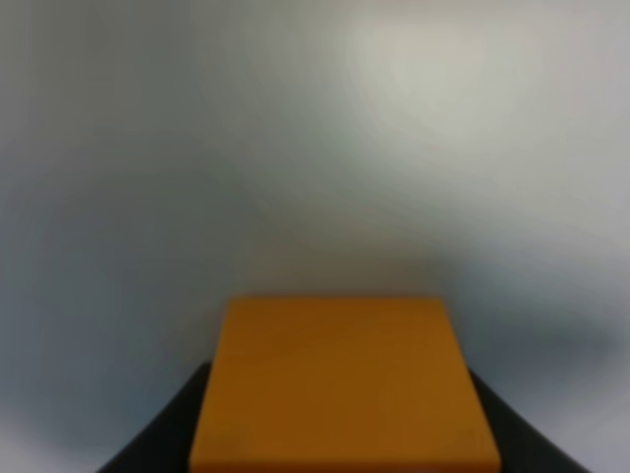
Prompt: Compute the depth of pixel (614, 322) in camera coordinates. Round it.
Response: Approx. 12 centimeters

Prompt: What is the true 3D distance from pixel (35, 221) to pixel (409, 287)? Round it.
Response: Approx. 7 centimeters

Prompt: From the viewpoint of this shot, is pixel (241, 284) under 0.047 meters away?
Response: No

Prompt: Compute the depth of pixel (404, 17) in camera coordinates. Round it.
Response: Approx. 10 centimeters

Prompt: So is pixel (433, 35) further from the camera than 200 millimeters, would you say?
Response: No

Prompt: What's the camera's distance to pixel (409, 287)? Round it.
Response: Approx. 12 centimeters

